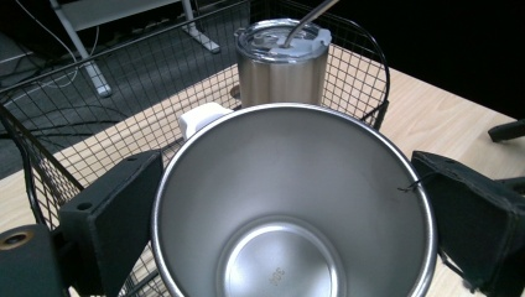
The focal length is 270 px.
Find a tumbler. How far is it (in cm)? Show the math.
Location: (281, 68)
Opposite edges: (238, 62), (326, 61)
Size in pixels = √((326 - 238)² + (62 - 61)²) = 88 px
Real size ≈ 7.9 cm
Distance from the camera = focal length × real size / size in pixels = 270 × 7.9 / 88 = 24.2 cm
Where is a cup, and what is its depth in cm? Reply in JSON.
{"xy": [291, 204], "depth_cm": 12.1}
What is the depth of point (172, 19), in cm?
224.3
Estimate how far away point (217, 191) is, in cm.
10.6
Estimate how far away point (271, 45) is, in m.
0.24
